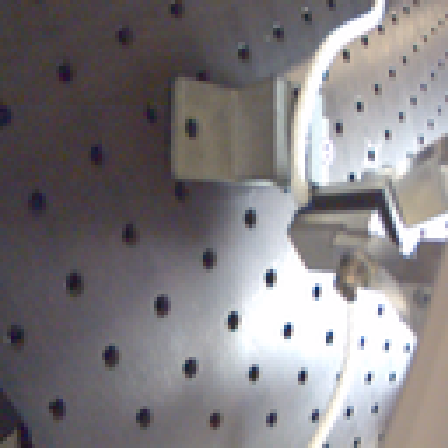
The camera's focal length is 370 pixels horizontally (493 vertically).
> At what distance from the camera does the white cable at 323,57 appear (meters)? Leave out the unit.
0.134
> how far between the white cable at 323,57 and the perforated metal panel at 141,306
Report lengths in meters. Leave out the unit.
0.099
